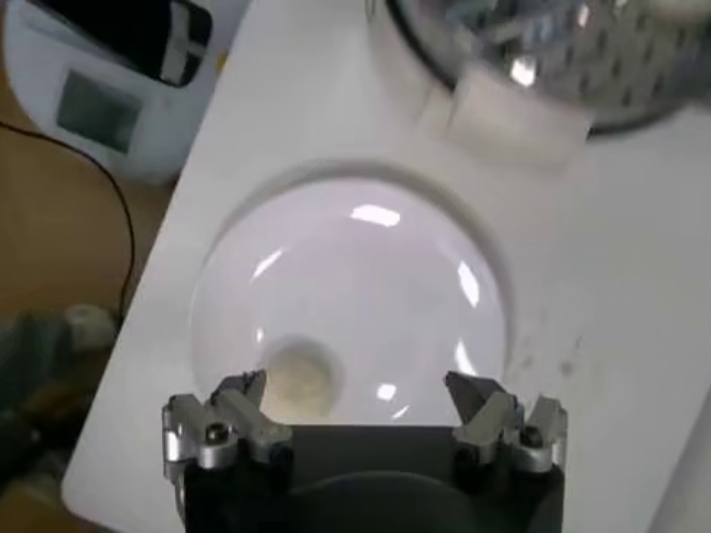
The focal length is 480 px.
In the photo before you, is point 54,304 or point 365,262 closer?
point 365,262

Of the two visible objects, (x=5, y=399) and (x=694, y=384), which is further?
(x=5, y=399)

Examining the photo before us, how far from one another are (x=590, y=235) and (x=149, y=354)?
474 millimetres

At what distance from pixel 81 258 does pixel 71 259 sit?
0.092 ft

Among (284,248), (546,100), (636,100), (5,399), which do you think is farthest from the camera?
(5,399)

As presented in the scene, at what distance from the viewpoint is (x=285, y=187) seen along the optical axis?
0.485 metres

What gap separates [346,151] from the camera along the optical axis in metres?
0.486

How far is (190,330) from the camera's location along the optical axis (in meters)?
0.459

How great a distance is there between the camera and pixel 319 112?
0.483m

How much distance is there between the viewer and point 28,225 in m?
1.230

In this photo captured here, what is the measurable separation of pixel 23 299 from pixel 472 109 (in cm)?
137.1

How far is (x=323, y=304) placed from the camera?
0.486m

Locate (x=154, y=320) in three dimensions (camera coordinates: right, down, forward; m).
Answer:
(-0.210, 0.056, 0.483)

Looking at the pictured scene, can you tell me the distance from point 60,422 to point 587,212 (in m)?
1.310

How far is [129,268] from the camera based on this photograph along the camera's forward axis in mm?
1229

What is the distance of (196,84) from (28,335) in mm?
668

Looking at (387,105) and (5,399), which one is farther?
(5,399)

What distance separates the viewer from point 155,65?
0.937 metres

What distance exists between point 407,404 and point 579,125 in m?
0.317

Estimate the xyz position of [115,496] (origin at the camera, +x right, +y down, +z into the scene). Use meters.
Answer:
(-0.255, 0.243, 0.487)

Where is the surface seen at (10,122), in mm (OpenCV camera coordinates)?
(-909, -380, 1201)

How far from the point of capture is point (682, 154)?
0.501 meters

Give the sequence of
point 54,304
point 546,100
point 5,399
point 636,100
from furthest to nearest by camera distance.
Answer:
point 54,304 > point 5,399 > point 636,100 > point 546,100
